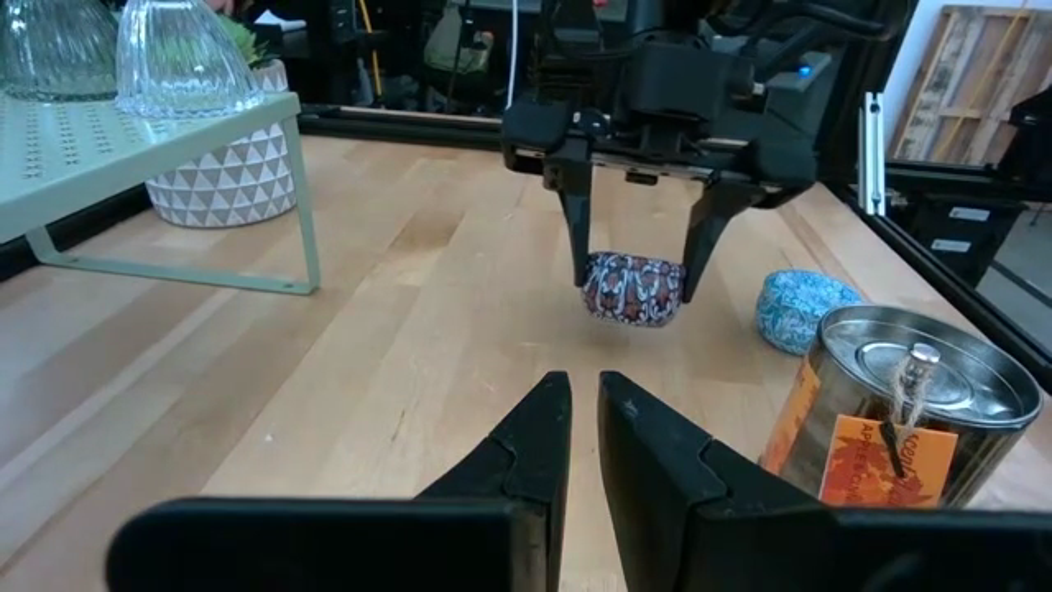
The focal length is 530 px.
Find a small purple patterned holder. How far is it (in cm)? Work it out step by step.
Pixel: (633, 285)
Edges: (586, 283), (680, 297)
Size in pixels = sqrt((680 - 586)^2 + (297 - 283)^2) = 95 px
True size: about 5.7 cm
Distance = focal length * true size / size in pixels = 530 * 5.7 / 95 = 31.8 cm
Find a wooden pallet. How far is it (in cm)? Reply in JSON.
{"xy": [988, 58], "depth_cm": 314.3}
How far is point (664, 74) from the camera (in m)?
0.274
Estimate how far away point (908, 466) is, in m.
0.194
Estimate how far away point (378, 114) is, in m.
0.806
